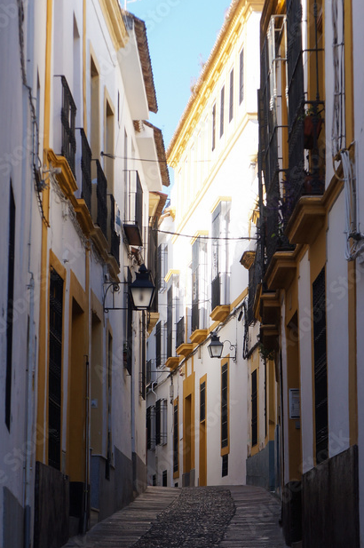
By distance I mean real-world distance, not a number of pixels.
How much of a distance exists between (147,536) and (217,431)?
13.3 metres

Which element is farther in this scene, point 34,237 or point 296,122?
point 296,122

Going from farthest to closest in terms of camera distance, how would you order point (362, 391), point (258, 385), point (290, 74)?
point (258, 385)
point (290, 74)
point (362, 391)

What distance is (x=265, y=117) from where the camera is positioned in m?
14.9

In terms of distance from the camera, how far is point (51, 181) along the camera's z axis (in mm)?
10430

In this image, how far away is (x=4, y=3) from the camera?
5.92 meters

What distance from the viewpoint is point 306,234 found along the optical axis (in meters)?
10.9

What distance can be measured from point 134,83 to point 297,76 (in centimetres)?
809

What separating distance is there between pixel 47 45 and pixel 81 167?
2.73m

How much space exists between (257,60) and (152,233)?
16.2 feet

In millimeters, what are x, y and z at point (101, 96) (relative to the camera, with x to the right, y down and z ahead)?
(-1170, -2589, 15439)

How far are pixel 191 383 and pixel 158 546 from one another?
17.8 meters

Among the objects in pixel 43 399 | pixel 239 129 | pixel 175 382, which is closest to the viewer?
pixel 43 399

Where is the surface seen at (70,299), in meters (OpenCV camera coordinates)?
(-1.28, 0.30, 12.05)

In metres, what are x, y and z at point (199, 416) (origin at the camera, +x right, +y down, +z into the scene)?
(0.46, 3.82, 27.71)

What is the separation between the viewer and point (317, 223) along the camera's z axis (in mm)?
10423

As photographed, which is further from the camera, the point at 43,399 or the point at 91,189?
the point at 91,189

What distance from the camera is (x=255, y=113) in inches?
896

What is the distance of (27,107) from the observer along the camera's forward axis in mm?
8010

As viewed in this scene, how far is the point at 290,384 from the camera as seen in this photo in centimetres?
1267

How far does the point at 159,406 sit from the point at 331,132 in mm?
25914

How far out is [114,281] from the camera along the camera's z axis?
16495 mm

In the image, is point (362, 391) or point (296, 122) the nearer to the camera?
point (362, 391)
